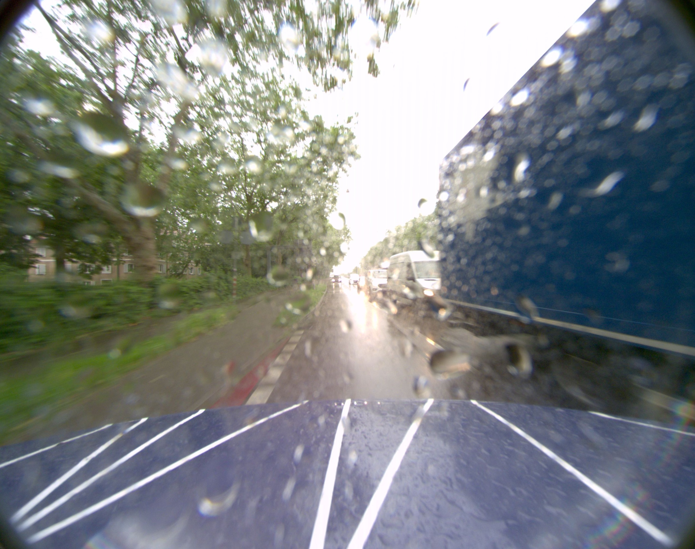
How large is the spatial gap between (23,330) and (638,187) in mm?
9527

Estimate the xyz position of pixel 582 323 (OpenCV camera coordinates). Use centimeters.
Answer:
(216, 43, 226)

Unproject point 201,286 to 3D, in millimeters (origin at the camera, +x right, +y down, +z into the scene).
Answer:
(-6894, 431, 11415)

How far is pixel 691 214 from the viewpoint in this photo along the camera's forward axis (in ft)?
5.10

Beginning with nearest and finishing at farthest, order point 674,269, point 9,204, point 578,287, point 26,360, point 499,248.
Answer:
point 674,269
point 578,287
point 499,248
point 26,360
point 9,204

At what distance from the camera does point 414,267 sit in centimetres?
958

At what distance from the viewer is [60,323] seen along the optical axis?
229 inches

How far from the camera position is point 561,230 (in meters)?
2.42

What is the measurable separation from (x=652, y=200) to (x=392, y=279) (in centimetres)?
1079

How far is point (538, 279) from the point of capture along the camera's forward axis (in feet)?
8.94

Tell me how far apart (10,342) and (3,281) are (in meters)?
1.21

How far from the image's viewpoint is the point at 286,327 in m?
7.52

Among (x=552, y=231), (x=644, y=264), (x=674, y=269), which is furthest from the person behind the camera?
(x=552, y=231)

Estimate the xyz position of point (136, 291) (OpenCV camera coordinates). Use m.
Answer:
(-7.05, 0.46, 8.09)

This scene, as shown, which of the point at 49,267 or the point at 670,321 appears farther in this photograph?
the point at 49,267

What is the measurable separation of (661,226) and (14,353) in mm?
9510

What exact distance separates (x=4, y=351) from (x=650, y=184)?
9433mm

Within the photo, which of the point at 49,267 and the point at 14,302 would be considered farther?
the point at 49,267

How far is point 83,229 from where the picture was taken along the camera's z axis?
748 inches

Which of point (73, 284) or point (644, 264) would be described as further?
point (73, 284)

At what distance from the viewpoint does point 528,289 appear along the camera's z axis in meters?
2.88

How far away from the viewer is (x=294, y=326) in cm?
784

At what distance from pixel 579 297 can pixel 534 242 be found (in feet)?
2.48
